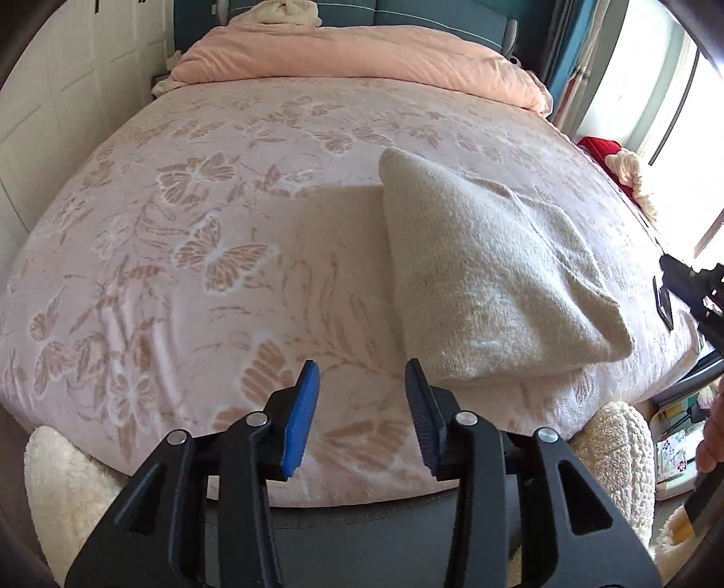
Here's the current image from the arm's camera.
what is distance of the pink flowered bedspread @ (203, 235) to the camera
Looks like 26.7 cm.
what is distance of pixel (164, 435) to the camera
Looks like 15.6 cm.
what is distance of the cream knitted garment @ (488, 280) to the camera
Looks like 19.9 cm.
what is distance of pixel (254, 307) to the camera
Looks like 22.8 cm.
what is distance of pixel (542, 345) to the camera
Looks like 19.0 cm.
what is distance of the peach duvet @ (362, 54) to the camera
Looks like 69.4 cm.
